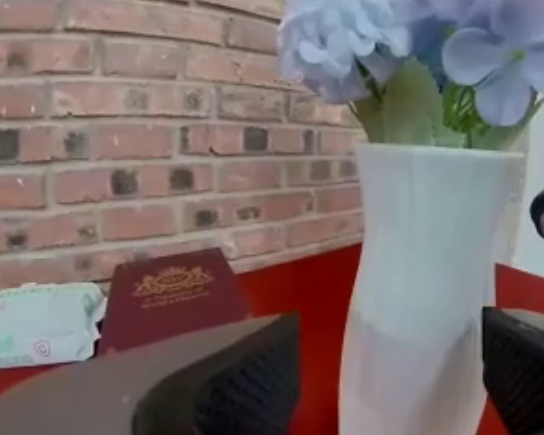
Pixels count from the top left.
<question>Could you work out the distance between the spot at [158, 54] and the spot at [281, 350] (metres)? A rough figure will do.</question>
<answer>The Euclidean distance from the spot at [158, 54] to the spot at [281, 350] measures 0.45 metres.</answer>
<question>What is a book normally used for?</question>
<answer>Reading.</answer>
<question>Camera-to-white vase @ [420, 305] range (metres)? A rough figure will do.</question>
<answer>Relative to the camera, the white vase @ [420, 305] sits at a depth of 0.10 metres.</answer>
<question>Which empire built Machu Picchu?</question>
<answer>The Inca Empire built Machu Picchu.</answer>
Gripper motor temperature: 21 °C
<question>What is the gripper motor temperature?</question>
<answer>21 °C</answer>
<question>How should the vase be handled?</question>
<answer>Grip it gently and keep it upright.</answer>
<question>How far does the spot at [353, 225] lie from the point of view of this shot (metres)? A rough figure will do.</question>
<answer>The camera depth at the spot at [353, 225] is 0.61 metres.</answer>
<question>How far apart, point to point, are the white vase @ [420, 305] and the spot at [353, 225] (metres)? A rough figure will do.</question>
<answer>Measured in 3D, the distance from the white vase @ [420, 305] to the spot at [353, 225] is 0.52 metres.</answer>
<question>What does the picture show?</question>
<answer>A gripper is near a white vase of pale blue and purple flowers on a red surface, with a dark red book and a white packet by a brick wall.</answer>
